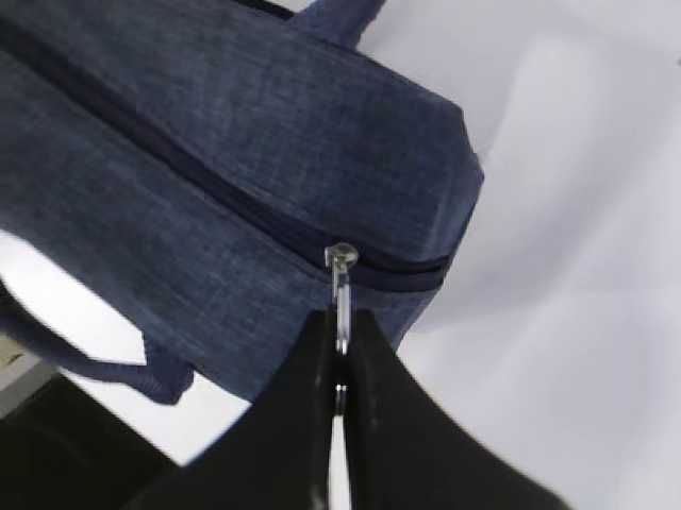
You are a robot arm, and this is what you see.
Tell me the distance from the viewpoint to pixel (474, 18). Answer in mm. 339
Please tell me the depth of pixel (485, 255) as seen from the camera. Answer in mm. 339
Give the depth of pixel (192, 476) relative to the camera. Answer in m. 0.06
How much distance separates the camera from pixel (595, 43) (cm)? 33
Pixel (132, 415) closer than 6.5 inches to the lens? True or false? False.
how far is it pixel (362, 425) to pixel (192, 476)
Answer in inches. 1
